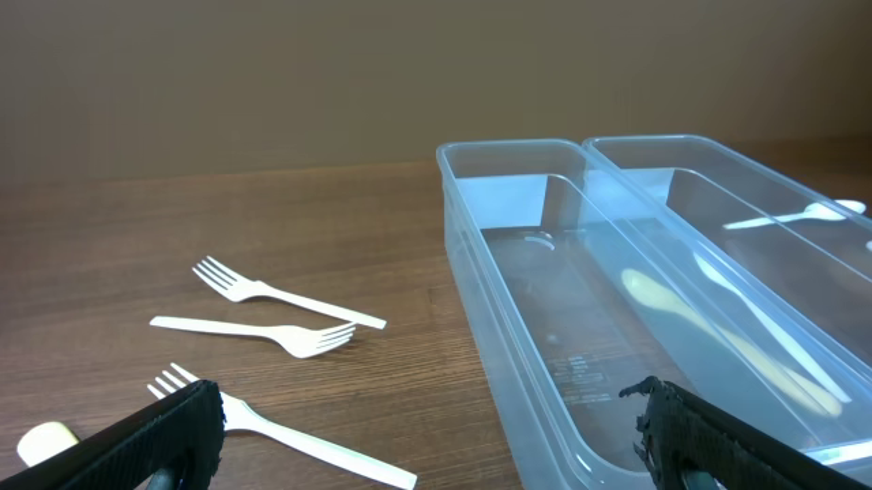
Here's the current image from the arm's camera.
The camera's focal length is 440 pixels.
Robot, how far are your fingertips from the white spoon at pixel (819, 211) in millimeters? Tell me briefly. It measures 361 mm.
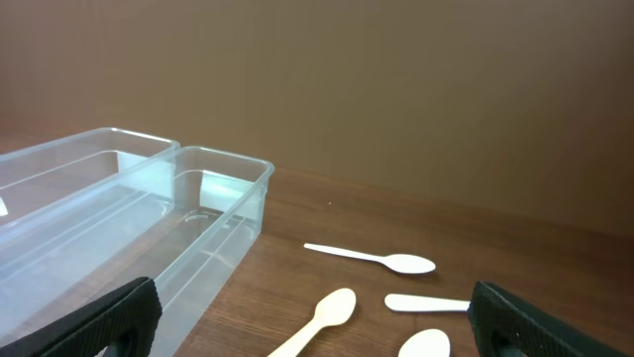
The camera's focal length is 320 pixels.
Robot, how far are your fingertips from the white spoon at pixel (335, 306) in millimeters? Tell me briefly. It measures 260 mm.
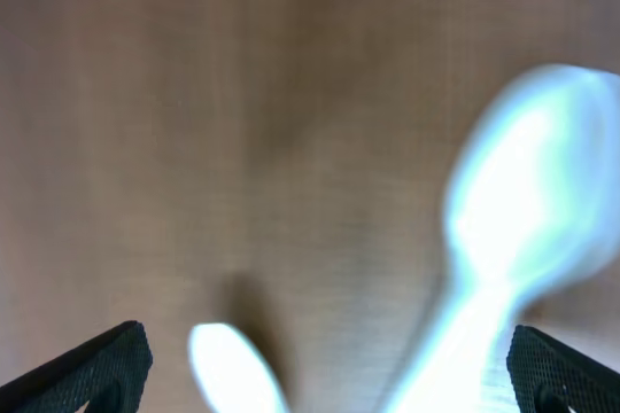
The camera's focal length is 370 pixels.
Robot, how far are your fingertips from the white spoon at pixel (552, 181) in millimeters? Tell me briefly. It measures 71 mm.
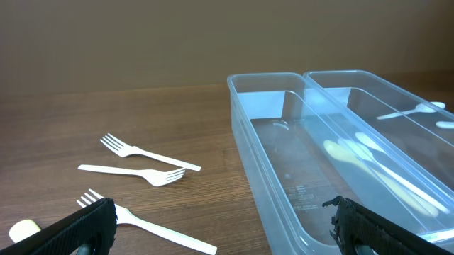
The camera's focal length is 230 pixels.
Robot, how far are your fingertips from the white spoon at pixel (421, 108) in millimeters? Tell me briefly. It measures 364 mm.
